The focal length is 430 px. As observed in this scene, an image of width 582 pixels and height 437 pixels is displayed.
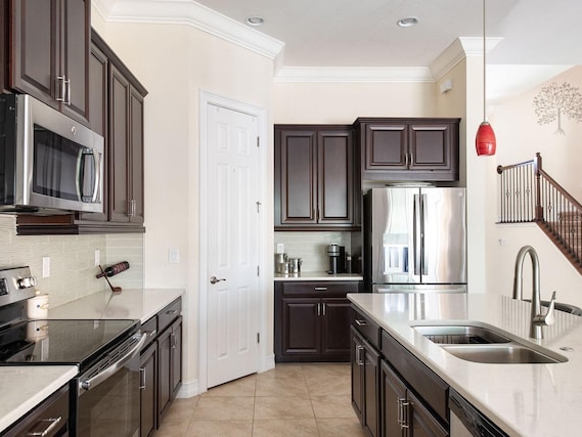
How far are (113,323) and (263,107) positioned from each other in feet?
8.79

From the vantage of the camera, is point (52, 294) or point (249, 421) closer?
point (52, 294)

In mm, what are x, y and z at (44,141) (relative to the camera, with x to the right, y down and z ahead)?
(-940, -292, 1615)

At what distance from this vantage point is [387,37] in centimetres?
417

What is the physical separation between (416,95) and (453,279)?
2.22 meters

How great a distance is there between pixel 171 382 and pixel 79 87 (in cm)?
209

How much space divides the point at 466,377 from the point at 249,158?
3035mm

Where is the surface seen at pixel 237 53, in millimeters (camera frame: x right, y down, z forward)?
(-494, -1526, 3951)

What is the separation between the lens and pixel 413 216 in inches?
167

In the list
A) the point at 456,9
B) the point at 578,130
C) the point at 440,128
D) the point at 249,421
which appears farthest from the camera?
the point at 578,130

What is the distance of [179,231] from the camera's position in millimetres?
3509

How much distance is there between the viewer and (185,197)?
352cm

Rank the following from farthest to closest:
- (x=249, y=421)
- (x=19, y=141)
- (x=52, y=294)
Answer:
(x=249, y=421) > (x=52, y=294) > (x=19, y=141)

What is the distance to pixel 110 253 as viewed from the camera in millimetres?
3438

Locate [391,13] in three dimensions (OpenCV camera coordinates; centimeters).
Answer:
(87, -178, 372)

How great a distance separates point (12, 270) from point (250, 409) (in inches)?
79.4

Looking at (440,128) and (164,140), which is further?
(440,128)

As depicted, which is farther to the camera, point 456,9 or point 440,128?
point 440,128

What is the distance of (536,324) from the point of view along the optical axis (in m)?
1.79

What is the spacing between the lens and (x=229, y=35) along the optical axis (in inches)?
151

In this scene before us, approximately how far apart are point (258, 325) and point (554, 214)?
551cm

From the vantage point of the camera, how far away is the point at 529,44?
175 inches

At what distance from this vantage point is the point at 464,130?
4.39m
